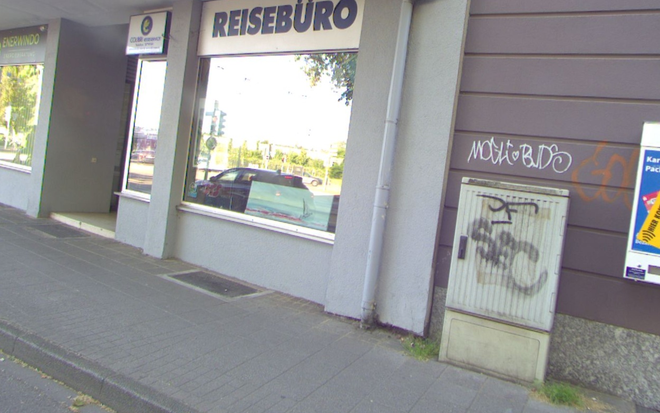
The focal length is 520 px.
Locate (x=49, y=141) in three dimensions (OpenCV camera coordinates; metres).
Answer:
(-4.57, -1.03, 8.46)

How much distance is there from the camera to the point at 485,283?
3.87m

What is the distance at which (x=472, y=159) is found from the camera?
14.0 ft

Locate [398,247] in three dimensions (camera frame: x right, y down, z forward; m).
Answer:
(0.59, 0.34, 4.53)

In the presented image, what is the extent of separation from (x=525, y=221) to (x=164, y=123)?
183 inches

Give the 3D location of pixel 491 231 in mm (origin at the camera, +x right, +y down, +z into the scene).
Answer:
(1202, 176, 3865)

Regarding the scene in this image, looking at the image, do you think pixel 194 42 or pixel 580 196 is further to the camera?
pixel 194 42

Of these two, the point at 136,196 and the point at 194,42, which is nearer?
the point at 194,42

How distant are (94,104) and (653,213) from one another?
852cm

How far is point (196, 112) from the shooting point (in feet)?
21.5

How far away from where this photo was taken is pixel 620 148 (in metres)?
3.77

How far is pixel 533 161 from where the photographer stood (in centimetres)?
400

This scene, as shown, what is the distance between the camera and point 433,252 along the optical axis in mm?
4343

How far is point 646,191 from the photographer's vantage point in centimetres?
345

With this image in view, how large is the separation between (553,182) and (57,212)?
25.8 ft

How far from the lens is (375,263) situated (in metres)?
4.52

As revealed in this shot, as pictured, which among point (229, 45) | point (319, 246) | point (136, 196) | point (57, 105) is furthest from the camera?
point (57, 105)

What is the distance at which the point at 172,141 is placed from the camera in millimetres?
6477

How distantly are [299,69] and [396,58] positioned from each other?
288 centimetres

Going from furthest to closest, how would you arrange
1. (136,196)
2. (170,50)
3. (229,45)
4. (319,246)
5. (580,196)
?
(136,196) > (170,50) > (229,45) > (319,246) > (580,196)

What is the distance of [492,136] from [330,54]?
6.44 feet

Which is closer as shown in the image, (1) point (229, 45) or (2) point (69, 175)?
(1) point (229, 45)

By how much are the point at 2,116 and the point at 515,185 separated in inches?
441
